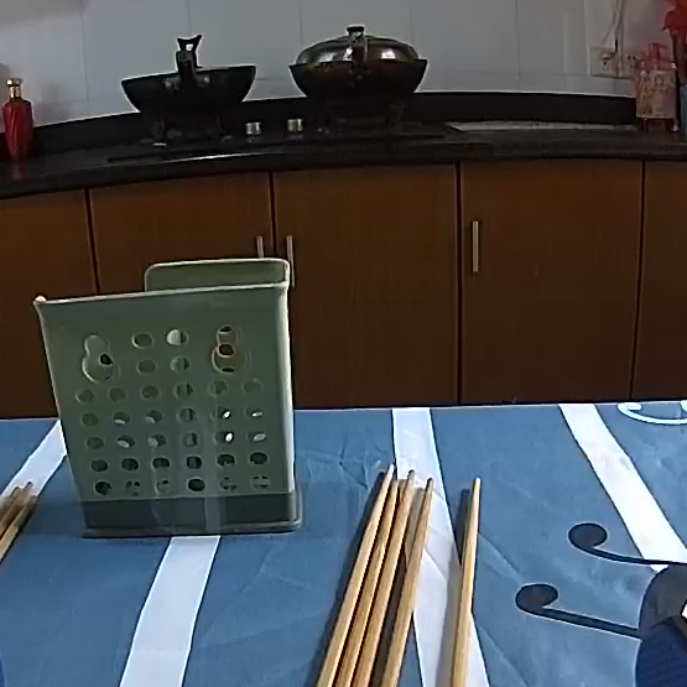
> The green perforated utensil holder at column 175, row 404 would end up on which side, left or right, if the picture were turned through 360°?
left
> Say someone nudges the green perforated utensil holder at column 175, row 404 straight away from the middle of the picture. Would it slide left or right?
left
